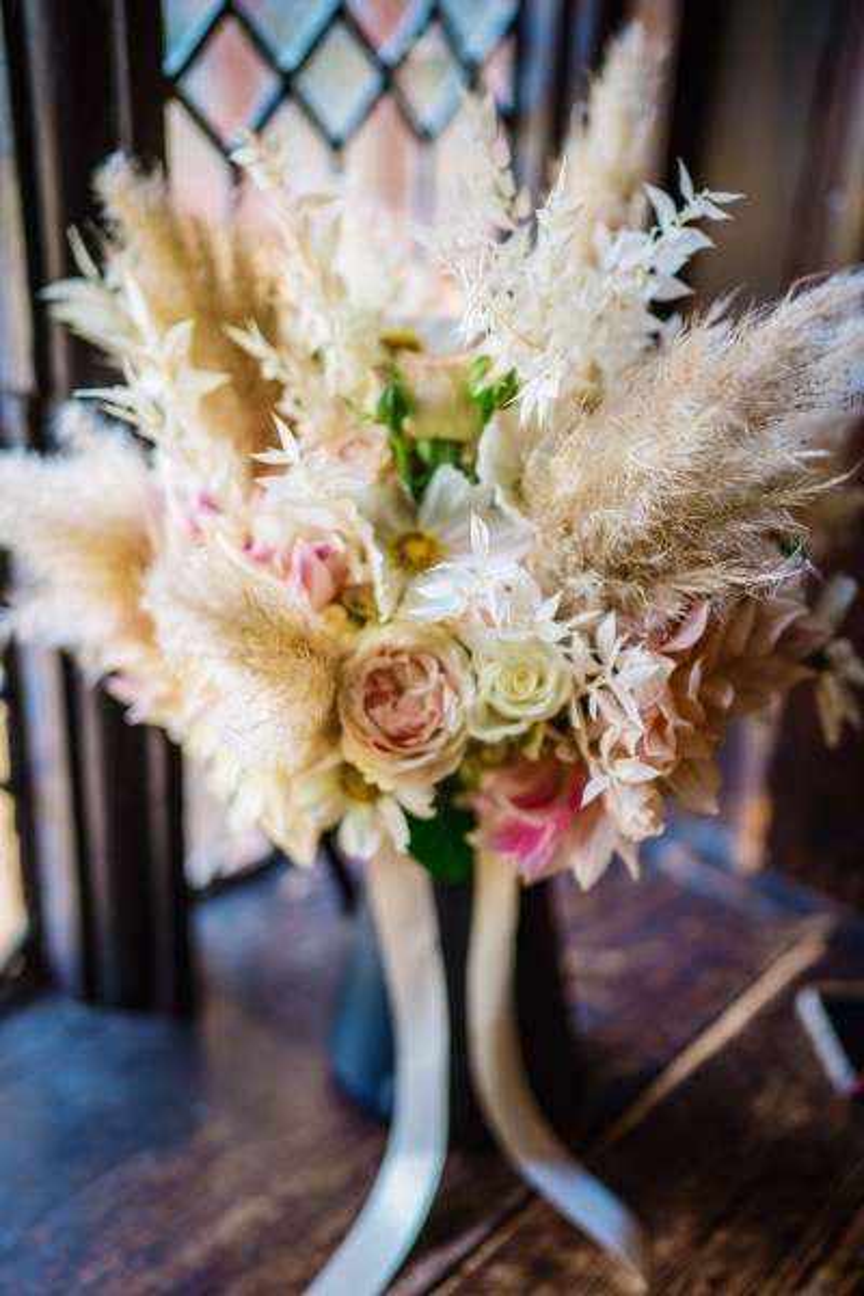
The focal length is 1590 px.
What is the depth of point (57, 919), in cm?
85.0
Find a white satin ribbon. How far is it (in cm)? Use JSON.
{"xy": [513, 1076], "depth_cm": 74.9}
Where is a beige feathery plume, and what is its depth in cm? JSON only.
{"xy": [184, 294], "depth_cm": 64.8}
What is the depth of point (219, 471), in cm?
63.2
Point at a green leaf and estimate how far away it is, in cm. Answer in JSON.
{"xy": [443, 837], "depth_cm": 67.1}
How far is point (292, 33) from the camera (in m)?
0.806
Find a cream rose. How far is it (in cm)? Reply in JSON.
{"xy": [405, 707], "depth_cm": 61.1}
